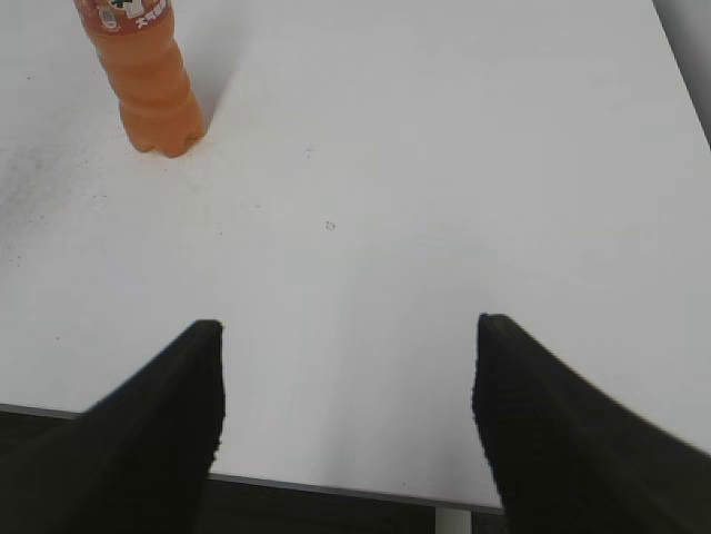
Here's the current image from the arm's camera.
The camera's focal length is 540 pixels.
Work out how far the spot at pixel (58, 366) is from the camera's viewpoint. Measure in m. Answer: 0.359 m.
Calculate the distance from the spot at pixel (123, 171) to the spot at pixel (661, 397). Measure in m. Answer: 0.440 m.
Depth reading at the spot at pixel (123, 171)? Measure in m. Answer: 0.460 m.
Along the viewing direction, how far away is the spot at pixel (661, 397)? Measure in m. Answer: 0.364 m.
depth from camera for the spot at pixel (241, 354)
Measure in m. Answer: 0.369 m.
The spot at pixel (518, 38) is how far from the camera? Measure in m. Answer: 0.598 m.
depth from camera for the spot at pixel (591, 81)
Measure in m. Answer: 0.558 m.
